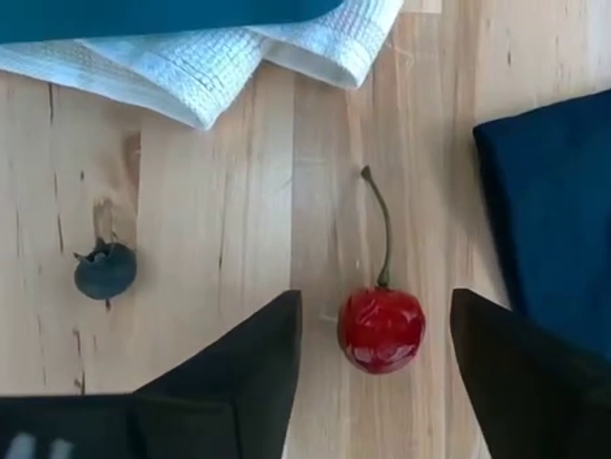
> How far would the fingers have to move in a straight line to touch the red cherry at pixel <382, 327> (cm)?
0.7 centimeters.
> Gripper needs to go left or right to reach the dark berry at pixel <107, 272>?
Left.
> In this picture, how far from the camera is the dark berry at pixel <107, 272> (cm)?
10.9 centimeters.
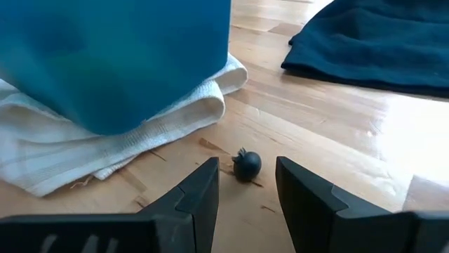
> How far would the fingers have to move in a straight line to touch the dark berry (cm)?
0.6 centimeters.
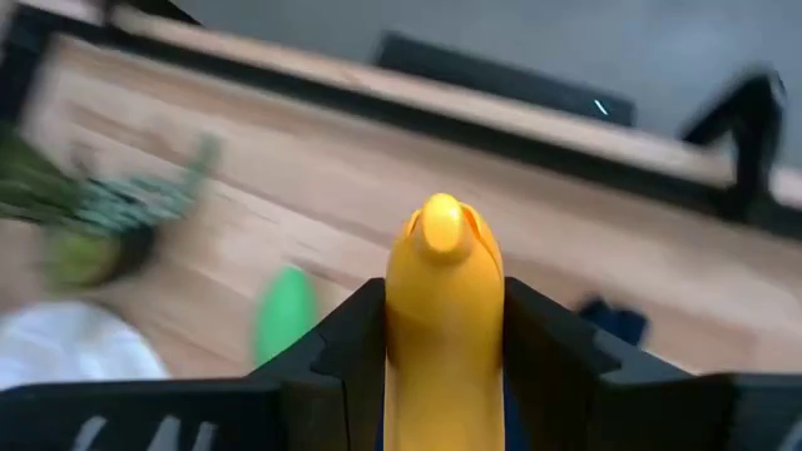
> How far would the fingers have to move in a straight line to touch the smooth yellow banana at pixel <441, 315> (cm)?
2.2 centimeters.
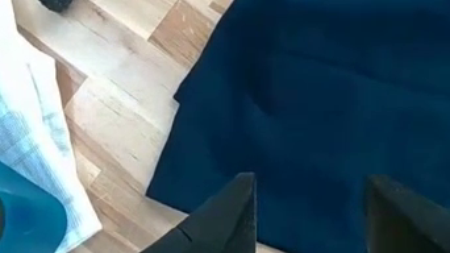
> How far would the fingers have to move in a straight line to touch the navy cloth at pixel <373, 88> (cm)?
16.5 centimeters.
